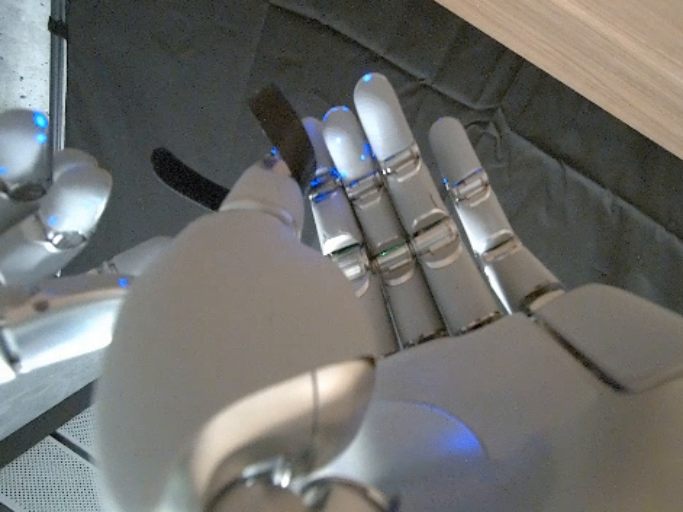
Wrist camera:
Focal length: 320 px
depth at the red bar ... no red bar in view
depth at the black velcro strap ... 111 mm
line length the spot at pixel (x=125, y=183) to the spot at pixel (x=440, y=54) ... 656 mm
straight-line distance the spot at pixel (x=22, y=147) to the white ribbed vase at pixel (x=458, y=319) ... no white ribbed vase visible
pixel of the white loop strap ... white loop strap not visible
